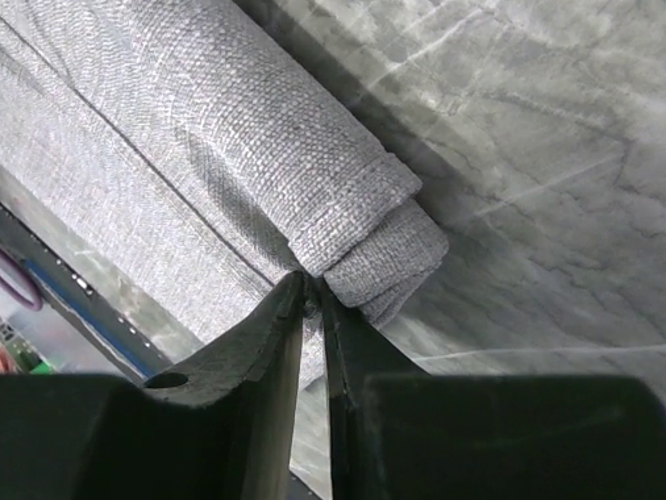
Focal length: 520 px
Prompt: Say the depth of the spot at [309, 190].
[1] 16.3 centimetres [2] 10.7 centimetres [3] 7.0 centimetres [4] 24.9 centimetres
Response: [2] 10.7 centimetres

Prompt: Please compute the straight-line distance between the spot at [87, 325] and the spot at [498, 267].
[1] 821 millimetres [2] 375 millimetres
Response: [2] 375 millimetres

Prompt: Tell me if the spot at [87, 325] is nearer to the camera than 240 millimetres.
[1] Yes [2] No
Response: [2] No

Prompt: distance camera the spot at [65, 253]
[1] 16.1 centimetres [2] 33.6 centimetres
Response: [2] 33.6 centimetres

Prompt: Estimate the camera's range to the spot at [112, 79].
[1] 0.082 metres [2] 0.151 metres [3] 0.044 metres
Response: [2] 0.151 metres

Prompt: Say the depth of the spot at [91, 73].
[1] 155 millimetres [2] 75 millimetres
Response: [1] 155 millimetres

